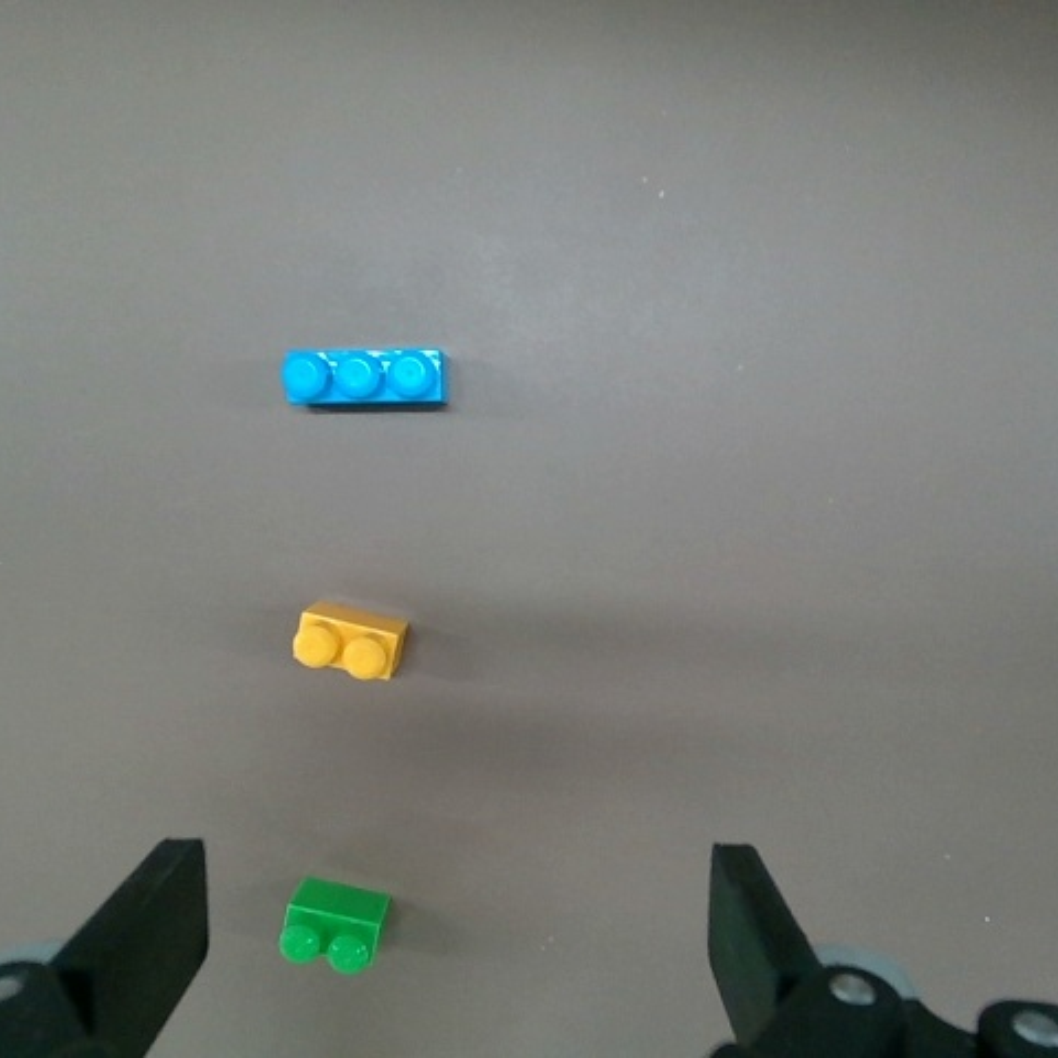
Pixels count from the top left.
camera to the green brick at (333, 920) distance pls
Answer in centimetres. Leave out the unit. 55.8
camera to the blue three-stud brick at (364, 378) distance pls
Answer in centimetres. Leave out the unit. 50.6
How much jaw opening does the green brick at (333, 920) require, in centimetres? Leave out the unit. 6.4
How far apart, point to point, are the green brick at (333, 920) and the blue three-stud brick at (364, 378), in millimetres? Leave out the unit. 351
